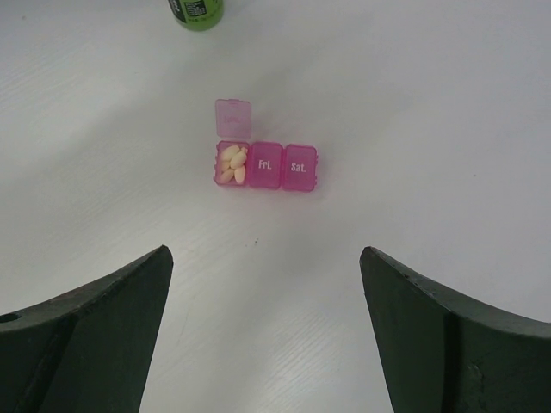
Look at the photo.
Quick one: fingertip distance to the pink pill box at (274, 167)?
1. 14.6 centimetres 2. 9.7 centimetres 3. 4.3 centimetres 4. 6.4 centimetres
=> 1
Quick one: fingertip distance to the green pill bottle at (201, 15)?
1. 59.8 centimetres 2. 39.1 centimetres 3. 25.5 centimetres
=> 3
